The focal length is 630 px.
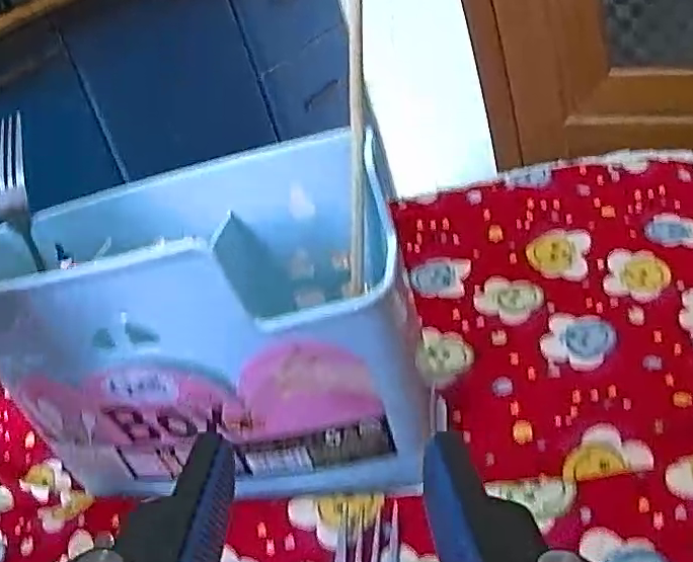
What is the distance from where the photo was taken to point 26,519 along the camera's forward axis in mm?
281

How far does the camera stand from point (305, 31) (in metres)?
1.240

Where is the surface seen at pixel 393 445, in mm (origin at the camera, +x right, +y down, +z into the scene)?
(19, 64, 239)

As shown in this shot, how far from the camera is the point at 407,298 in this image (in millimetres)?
233

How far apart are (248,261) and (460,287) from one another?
0.153 m

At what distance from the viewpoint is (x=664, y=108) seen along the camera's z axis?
3.933 feet

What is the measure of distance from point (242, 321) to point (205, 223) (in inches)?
2.77

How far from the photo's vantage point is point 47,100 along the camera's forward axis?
727 mm

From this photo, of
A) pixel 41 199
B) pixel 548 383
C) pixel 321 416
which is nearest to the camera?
pixel 321 416

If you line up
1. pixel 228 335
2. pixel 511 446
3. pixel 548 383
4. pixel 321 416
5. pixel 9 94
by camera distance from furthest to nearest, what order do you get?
pixel 9 94 → pixel 548 383 → pixel 511 446 → pixel 321 416 → pixel 228 335

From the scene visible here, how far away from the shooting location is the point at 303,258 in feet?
0.849

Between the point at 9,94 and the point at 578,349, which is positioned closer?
the point at 578,349

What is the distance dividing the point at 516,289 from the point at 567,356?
63mm

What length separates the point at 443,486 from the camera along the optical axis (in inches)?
4.27

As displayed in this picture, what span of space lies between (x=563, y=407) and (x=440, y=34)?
124.2 centimetres

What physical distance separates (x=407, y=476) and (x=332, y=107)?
47.27 inches

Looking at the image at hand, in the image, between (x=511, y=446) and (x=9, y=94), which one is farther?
(x=9, y=94)

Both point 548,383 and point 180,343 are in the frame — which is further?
point 548,383

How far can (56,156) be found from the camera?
2.467ft

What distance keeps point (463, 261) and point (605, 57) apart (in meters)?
1.065

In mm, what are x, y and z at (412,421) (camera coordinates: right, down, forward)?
(26, 55, 236)

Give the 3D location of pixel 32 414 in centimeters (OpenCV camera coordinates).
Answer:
(-14.3, 6.1, 25.4)

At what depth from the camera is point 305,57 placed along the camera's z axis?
125.4cm
